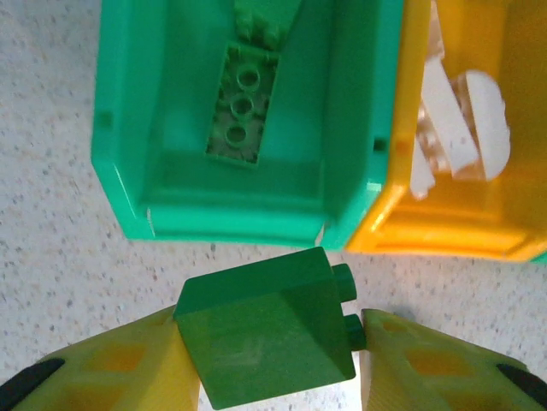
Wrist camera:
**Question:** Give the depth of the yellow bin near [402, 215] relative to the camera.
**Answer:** approx. 7.7 inches

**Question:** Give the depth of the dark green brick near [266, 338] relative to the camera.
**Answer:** approx. 3.2 inches

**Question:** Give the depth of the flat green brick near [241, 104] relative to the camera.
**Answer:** approx. 7.4 inches

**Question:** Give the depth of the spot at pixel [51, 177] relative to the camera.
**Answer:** approx. 7.8 inches

